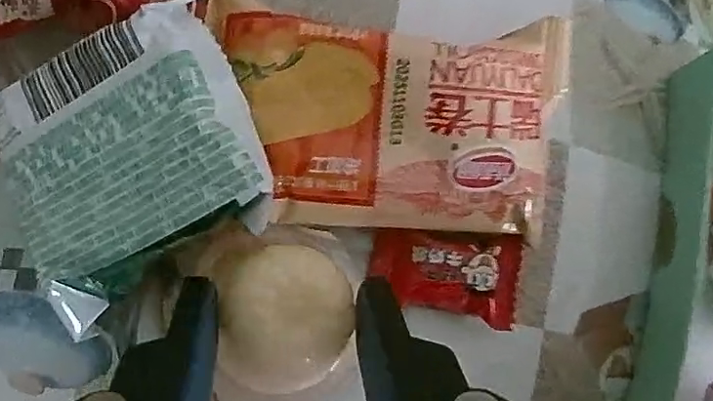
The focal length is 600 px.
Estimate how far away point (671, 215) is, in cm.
17.4
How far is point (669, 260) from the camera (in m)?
0.166
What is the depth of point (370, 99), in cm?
14.7
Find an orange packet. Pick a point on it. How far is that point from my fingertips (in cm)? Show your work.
Where the fingertips would meet: at (279, 297), depth: about 13.1 cm
Orange packet: at (383, 129), depth: about 14.7 cm
Forward = object depth - fingertip depth = 14.7 - 13.1 = 1.6 cm
Right of the fingertips: about 2.6 cm
Down from the fingertips: about -3.8 cm
Distance = sqrt(forward^2 + right^2 + down^2) = sqrt(1.6^2 + 2.6^2 + (-3.8)^2) = 4.9 cm
